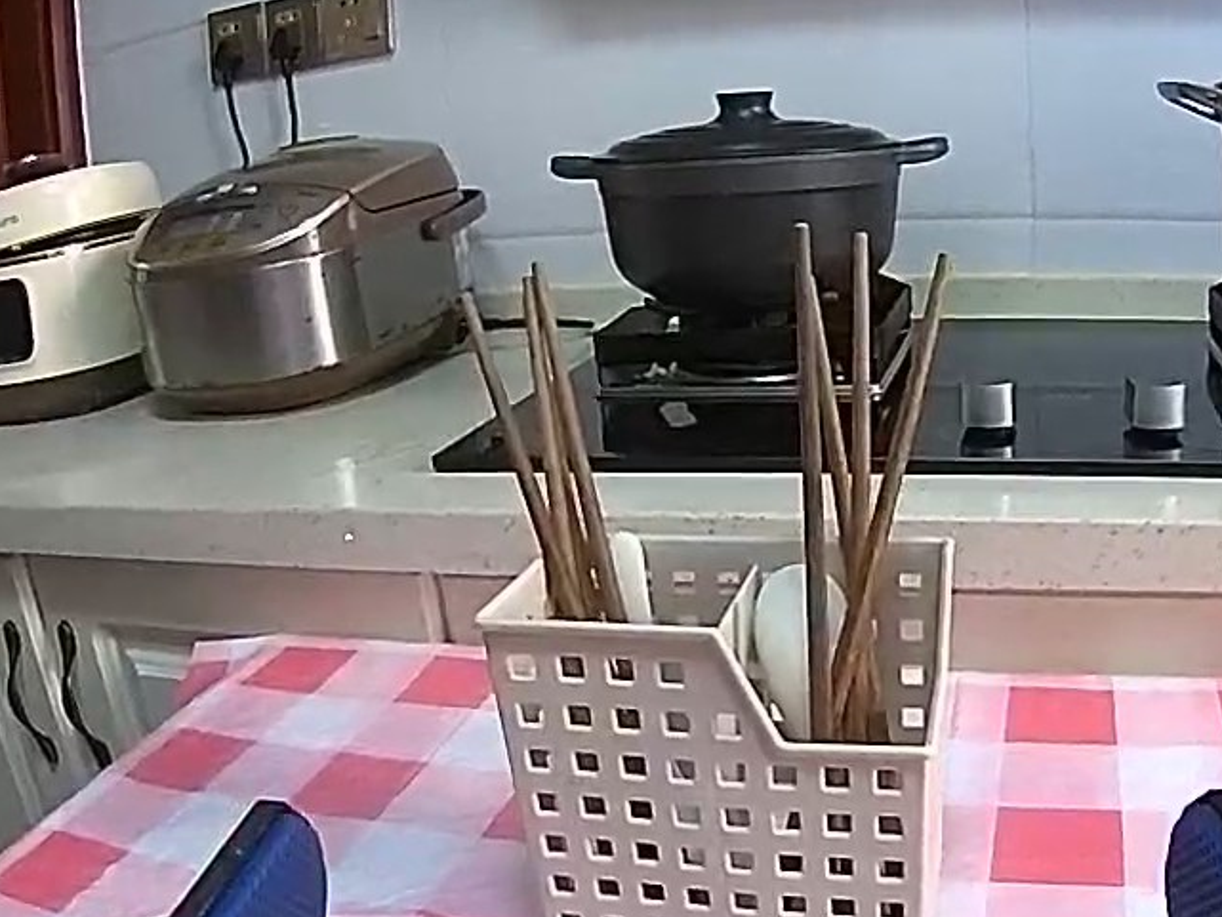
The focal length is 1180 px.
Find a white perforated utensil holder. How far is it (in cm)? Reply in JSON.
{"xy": [694, 841], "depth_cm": 38.6}
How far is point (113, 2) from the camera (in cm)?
124.4
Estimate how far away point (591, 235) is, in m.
1.214
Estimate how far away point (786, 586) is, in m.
0.419
